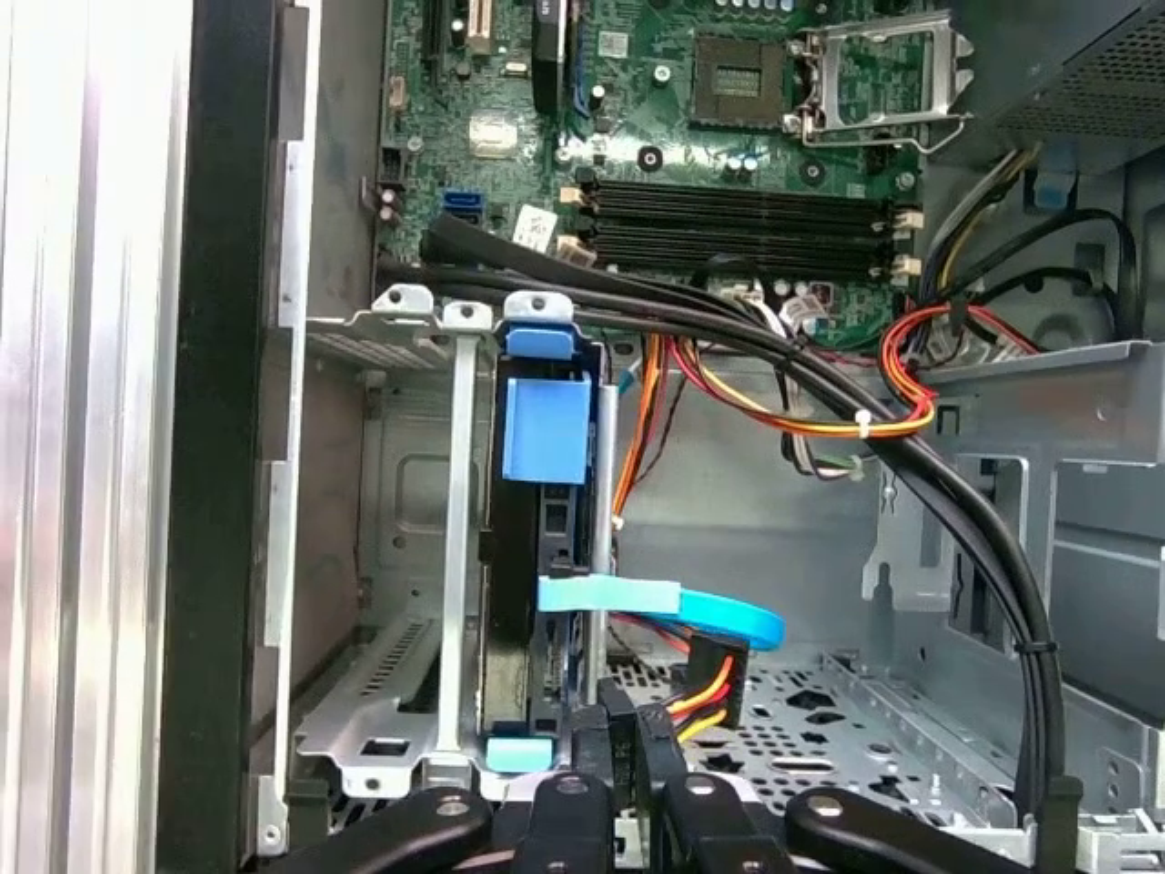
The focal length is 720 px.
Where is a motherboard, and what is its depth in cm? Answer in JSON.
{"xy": [616, 135], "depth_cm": 32.3}
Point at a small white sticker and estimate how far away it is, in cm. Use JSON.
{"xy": [536, 223], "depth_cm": 25.3}
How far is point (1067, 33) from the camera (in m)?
0.25
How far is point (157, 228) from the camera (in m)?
0.33
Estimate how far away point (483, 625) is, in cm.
18.8
